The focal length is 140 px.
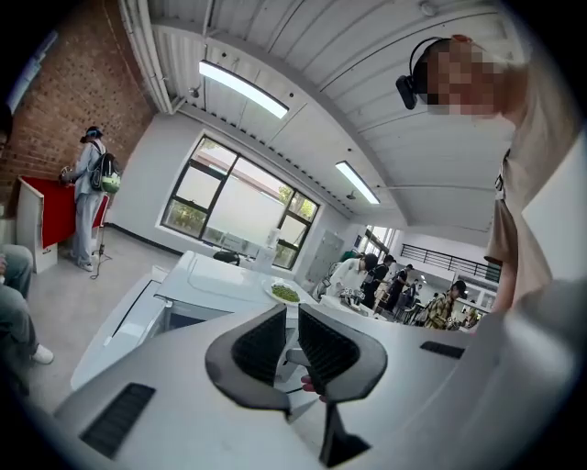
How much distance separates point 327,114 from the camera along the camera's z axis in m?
1.286

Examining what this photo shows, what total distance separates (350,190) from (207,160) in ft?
11.395

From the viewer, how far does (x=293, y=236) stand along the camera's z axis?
4.165 m

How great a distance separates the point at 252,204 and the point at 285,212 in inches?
36.87

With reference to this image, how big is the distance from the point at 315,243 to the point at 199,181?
325.2 centimetres

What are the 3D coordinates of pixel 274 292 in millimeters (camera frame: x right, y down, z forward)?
(-54, 164, 394)

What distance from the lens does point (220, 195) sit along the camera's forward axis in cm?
292.0

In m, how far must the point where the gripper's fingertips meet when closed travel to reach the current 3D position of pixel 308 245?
3.912

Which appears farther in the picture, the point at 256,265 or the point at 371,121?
the point at 256,265

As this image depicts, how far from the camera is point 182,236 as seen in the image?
255.0 cm

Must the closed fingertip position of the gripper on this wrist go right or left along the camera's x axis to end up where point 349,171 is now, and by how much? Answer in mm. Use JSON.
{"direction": "right", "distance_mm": 870}

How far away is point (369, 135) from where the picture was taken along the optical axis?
59.76 inches

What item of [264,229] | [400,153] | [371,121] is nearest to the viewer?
[371,121]

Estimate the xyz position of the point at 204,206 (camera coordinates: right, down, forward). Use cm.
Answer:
(-196.8, -69.9, 278.1)

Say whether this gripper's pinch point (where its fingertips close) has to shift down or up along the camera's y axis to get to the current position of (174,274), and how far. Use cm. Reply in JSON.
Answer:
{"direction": "down", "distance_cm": 3.0}

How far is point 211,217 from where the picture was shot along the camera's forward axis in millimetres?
2905

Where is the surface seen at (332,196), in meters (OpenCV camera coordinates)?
(1.179, -1.203, 3.975)

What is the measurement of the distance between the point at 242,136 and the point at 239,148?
0.273 m

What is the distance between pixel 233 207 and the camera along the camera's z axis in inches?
122.70

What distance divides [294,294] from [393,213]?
4052 mm

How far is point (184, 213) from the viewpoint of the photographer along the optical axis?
258.8cm

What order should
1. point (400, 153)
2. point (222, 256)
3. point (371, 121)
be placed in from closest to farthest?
point (371, 121), point (400, 153), point (222, 256)

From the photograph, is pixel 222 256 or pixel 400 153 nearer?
pixel 400 153

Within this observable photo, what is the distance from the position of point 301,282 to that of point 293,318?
11.380 feet

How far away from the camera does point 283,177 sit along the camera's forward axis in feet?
11.319

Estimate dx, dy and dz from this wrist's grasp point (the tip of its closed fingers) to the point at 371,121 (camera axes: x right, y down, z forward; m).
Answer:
(0.965, -1.497, 1.193)

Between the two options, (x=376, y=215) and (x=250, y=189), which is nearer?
(x=250, y=189)
